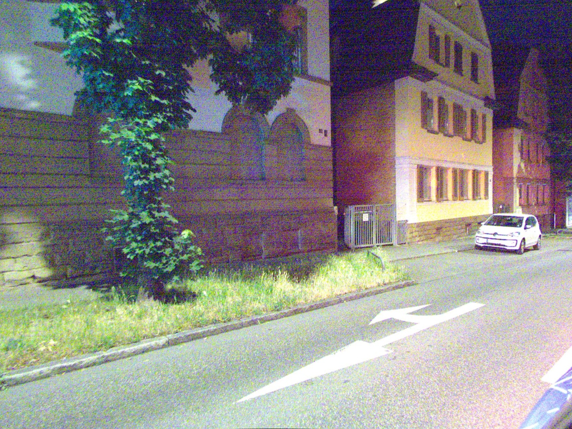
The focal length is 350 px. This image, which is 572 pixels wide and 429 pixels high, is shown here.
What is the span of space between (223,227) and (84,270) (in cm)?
316

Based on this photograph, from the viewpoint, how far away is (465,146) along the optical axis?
1821cm

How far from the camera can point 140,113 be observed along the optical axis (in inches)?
185

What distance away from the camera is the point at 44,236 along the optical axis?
20.5ft

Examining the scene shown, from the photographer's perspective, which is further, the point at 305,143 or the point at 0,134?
the point at 305,143

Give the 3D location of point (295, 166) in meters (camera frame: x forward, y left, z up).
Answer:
(10.62, -0.27, 1.39)

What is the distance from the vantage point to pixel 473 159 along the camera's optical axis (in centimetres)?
1885

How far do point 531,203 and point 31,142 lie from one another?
29380mm

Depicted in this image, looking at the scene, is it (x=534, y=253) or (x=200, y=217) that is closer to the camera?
(x=200, y=217)

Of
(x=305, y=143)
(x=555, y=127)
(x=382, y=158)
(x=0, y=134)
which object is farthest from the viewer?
(x=555, y=127)

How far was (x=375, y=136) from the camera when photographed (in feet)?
52.1

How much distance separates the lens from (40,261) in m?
6.24

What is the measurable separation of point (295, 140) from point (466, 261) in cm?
619

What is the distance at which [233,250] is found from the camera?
8935 mm

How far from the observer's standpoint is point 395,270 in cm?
801

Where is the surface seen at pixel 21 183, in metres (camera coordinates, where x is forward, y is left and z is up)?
(6.06, 4.61, 0.52)

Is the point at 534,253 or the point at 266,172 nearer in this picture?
the point at 266,172

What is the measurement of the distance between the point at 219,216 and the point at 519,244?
11.4 metres

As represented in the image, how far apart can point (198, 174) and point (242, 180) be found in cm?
122

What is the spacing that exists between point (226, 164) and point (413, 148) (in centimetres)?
917

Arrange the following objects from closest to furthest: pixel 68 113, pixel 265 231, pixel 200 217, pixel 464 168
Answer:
pixel 68 113, pixel 200 217, pixel 265 231, pixel 464 168

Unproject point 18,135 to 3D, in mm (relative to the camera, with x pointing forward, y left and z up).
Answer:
(6024, 4637, 1323)

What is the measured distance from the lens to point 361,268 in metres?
7.89
